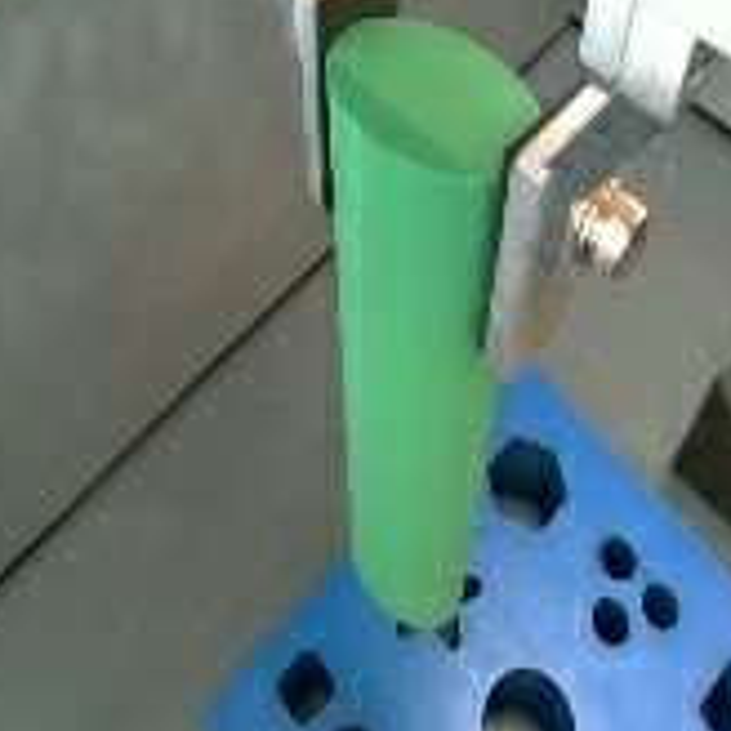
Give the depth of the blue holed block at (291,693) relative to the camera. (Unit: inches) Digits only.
13.8
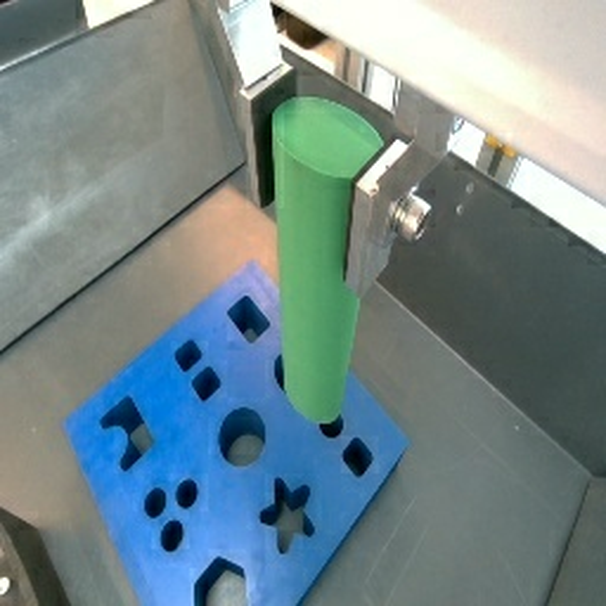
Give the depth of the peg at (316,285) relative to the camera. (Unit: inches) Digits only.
5.8
